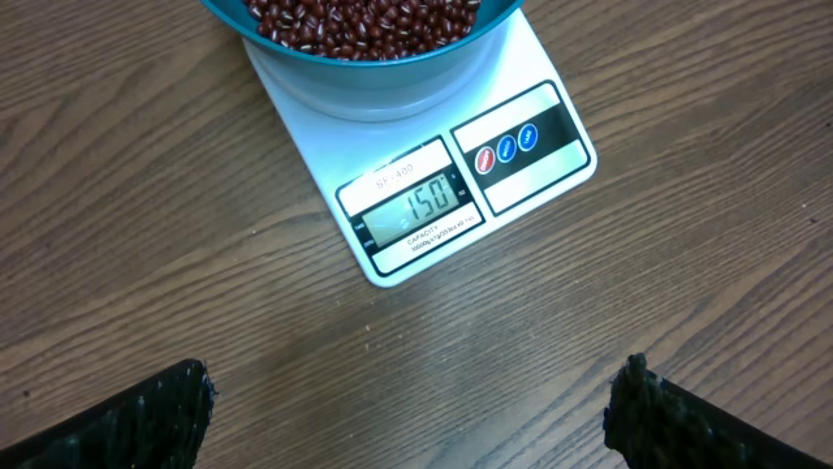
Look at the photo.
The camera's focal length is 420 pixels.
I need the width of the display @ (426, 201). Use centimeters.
About 2.0 cm
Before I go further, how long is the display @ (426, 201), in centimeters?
About 5.1 cm
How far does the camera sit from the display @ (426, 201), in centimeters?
About 23.7 cm
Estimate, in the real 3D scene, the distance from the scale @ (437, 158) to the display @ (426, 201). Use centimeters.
About 2.5 cm
